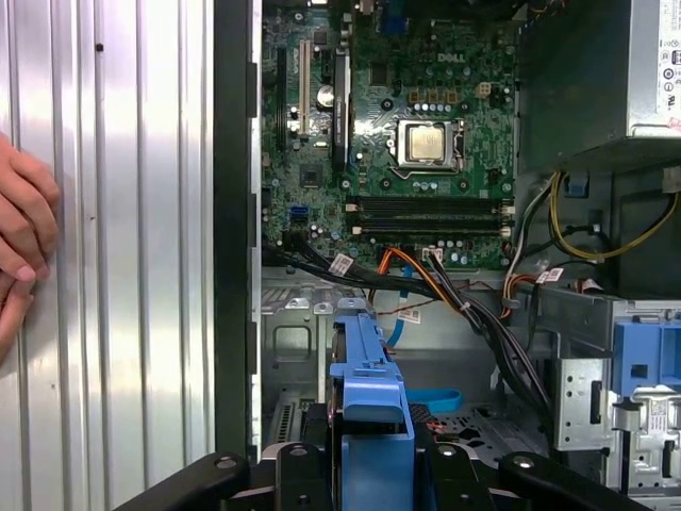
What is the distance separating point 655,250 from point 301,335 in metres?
0.330

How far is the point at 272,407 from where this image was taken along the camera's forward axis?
419 mm

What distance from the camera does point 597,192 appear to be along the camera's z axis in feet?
1.397

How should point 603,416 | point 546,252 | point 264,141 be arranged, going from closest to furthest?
point 603,416 < point 264,141 < point 546,252

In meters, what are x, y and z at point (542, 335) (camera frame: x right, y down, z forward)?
(0.171, 0.062, 0.352)

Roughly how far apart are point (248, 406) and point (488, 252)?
0.901 ft

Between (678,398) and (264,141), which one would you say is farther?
(264,141)

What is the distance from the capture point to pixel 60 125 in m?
0.406

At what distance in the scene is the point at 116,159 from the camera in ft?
1.350

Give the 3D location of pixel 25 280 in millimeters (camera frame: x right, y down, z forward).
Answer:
(-283, 17, 376)

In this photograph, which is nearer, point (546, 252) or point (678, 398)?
point (678, 398)

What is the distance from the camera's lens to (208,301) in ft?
1.379

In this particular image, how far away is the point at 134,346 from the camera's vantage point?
16.49 inches

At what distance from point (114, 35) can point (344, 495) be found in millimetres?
463

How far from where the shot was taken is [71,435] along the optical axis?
419 millimetres

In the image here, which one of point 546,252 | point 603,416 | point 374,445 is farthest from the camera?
point 546,252

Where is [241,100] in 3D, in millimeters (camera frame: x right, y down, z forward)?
(-56, -92, 241)

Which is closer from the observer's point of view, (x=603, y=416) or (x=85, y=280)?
(x=603, y=416)

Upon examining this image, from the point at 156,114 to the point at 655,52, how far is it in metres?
0.409

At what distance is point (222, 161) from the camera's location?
242mm

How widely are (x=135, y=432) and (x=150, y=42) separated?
0.389 meters

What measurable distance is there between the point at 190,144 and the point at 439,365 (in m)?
0.336

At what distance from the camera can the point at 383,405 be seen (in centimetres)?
12.2
